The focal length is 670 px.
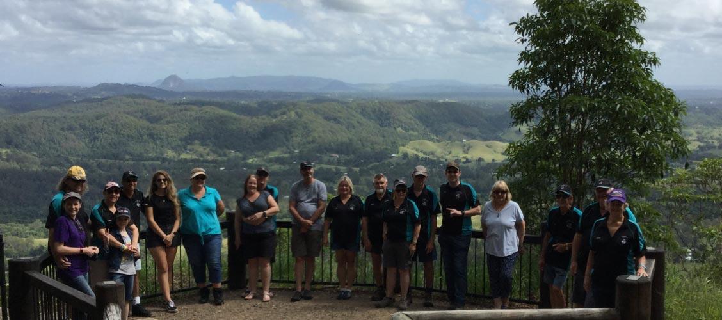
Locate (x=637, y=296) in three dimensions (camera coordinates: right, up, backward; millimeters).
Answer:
(1526, -755, -3688)

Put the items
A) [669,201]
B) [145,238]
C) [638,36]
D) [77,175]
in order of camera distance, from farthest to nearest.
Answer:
[669,201] > [638,36] > [145,238] > [77,175]

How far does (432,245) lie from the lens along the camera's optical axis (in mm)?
6633

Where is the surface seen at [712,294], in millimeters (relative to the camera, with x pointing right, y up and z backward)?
(3360, -1290, -6387)

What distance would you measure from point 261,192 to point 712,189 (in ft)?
37.3

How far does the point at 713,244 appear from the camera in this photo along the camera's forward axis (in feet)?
45.8

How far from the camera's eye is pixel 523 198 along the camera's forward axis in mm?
10406

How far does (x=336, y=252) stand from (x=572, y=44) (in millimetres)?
4695

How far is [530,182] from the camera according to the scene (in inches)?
401

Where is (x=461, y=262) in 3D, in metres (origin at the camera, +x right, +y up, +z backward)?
(1.00, -1.02, -6.62)

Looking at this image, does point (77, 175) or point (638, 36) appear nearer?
point (77, 175)

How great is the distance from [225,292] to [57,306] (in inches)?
132

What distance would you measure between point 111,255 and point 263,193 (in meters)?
1.72

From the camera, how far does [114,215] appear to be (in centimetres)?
577

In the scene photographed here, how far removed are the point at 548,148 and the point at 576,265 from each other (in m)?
4.43

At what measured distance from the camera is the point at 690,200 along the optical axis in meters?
13.8

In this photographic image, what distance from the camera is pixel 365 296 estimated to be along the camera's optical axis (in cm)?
732

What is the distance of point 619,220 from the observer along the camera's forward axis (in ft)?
15.6

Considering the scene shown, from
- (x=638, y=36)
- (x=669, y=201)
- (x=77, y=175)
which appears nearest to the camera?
(x=77, y=175)

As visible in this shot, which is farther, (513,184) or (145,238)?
(513,184)

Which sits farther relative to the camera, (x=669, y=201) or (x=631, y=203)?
(x=669, y=201)

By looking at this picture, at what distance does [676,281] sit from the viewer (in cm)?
689

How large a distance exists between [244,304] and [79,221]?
2.33 meters
